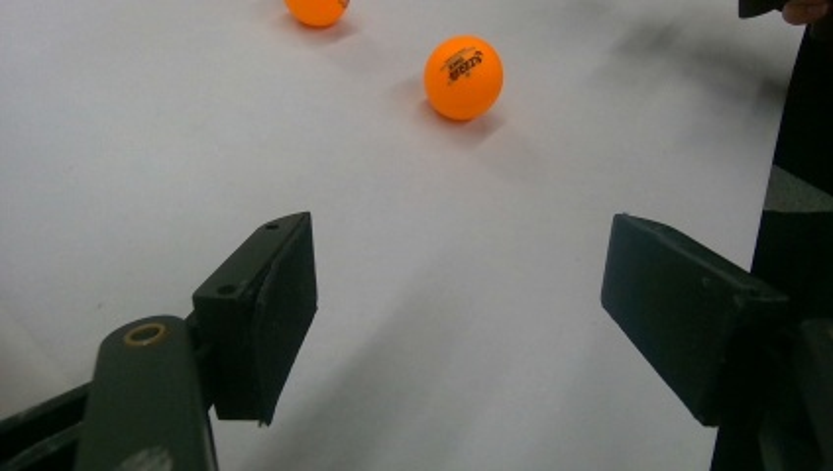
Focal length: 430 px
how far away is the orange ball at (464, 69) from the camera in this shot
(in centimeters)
19.8

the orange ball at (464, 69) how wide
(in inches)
1.5

